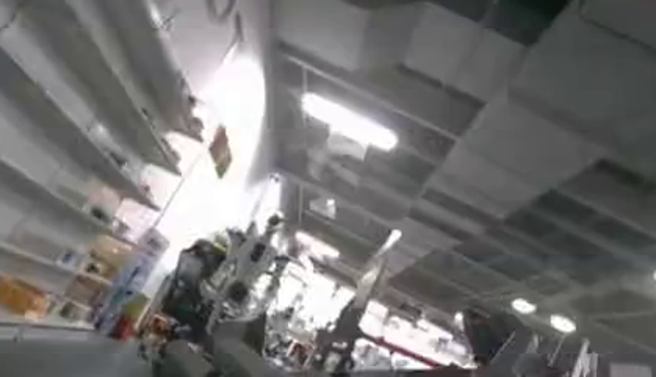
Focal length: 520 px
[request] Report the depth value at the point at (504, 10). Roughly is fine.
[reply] 4.5 m
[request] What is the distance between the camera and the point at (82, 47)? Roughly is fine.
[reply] 2.4 m
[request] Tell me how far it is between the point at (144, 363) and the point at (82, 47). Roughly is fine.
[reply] 2.5 m
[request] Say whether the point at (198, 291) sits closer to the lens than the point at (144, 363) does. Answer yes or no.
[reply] No
